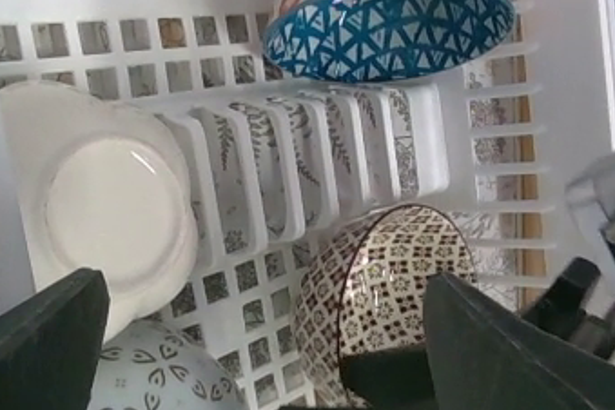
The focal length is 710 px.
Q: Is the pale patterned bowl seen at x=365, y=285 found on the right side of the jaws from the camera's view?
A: Yes
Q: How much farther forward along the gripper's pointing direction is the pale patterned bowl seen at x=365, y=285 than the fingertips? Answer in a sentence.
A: Ignoring sideways offset, the pale patterned bowl seen at x=365, y=285 is ahead of the fingertips along the tool axis by 8.9cm.
